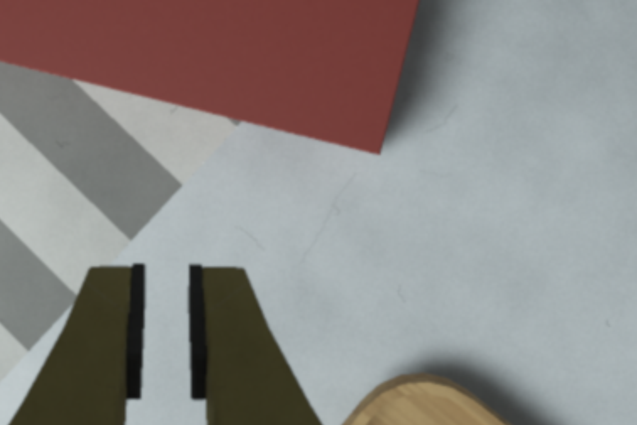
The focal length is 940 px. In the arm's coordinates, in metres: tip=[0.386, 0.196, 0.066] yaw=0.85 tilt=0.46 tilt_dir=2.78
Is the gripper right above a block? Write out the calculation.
Block: pixel (172, 14)
Spot straight below the gripper: (253, 213)
Gap right in the picture ≈ -0.021 m
Gap up in the picture ≈ 0.055 m
Picture right, in the arm's axes = (cos(yaw), sin(yaw)) = (cos(0.85), sin(0.85)) = (0.660, 0.751)
Picture up, in the arm's axes = (-sin(yaw), cos(yaw)) = (-0.751, 0.660)
Move = gap right × picture right + gap up × picture up = -0.021 × (0.660, 0.751) + 0.055 × (-0.751, 0.660) = (-0.055, 0.021) m
New position = tip + move = (0.386, 0.196) + (-0.055, 0.021) = (0.331, 0.217) m
Length of the move = √((-0.055)² + 0.021²) = 0.059 m
Lined up (within 0.02 m)? 0.059 ≥ 0.02, so no
